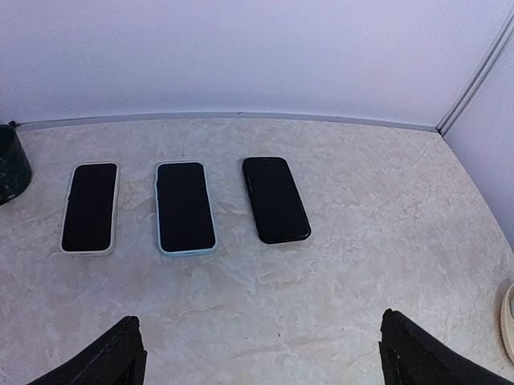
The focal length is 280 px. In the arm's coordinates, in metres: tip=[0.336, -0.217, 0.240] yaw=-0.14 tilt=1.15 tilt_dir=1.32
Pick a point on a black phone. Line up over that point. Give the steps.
Black phone: pixel (276, 198)
Where the gripper would land: (214, 369)
Offset right in the image ≈ 0.078 m
Offset up in the image ≈ 0.238 m
Image right, in the arm's axes = (cos(yaw), sin(yaw)) = (cos(-0.14), sin(-0.14)) = (0.990, -0.140)
Image up, in the arm's axes = (-sin(yaw), cos(yaw)) = (0.140, 0.990)
Move = offset right * image right + offset up * image up = 0.078 * (0.990, -0.140) + 0.238 * (0.140, 0.990) = (0.111, 0.225) m
Goal = tip + move = (0.336, -0.217) + (0.111, 0.225) = (0.447, 0.008) m
Length of the move = sqrt(0.111^2 + 0.225^2) = 0.251 m
Lined up before moving (within 0.02 m)? 0.251 >= 0.02, so no
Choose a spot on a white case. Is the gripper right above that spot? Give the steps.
White case: pixel (90, 207)
Where the gripper would land: (214, 369)
Offset right in the image ≈ -0.187 m
Offset up in the image ≈ 0.185 m
Image right, in the arm's axes = (cos(yaw), sin(yaw)) = (cos(-0.14), sin(-0.14)) = (0.990, -0.140)
Image up, in the arm's axes = (-sin(yaw), cos(yaw)) = (0.140, 0.990)
Move = offset right * image right + offset up * image up = -0.187 * (0.990, -0.140) + 0.185 * (0.140, 0.990) = (-0.159, 0.209) m
Goal = tip + move = (0.336, -0.217) + (-0.159, 0.209) = (0.177, -0.008) m
Length of the move = sqrt((-0.159)^2 + 0.209^2) = 0.263 m
Lined up (within 0.02 m)? 0.263 >= 0.02, so no
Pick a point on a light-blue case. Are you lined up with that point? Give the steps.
Light-blue case: pixel (185, 207)
Where the gripper would land: (214, 369)
Offset right in the image ≈ -0.052 m
Offset up in the image ≈ 0.204 m
Image right, in the arm's axes = (cos(yaw), sin(yaw)) = (cos(-0.14), sin(-0.14)) = (0.990, -0.140)
Image up, in the arm's axes = (-sin(yaw), cos(yaw)) = (0.140, 0.990)
Move = offset right * image right + offset up * image up = -0.052 * (0.990, -0.140) + 0.204 * (0.140, 0.990) = (-0.023, 0.209) m
Goal = tip + move = (0.336, -0.217) + (-0.023, 0.209) = (0.313, -0.008) m
Length of the move = sqrt((-0.023)^2 + 0.209^2) = 0.210 m
Lined up (within 0.02 m)? 0.210 >= 0.02, so no
